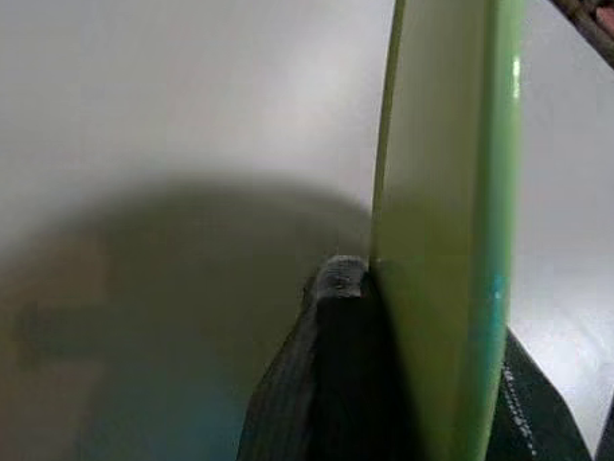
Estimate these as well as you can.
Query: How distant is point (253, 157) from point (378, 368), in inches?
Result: Roughly 7.7 inches.
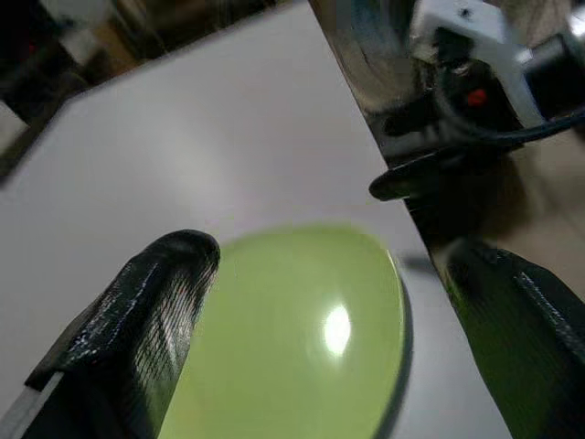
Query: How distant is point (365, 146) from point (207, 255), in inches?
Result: Roughly 13.2 inches.
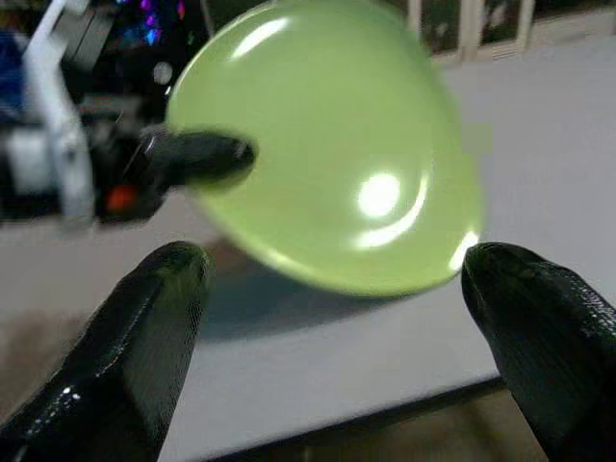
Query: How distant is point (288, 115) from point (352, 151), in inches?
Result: Roughly 2.1 inches.
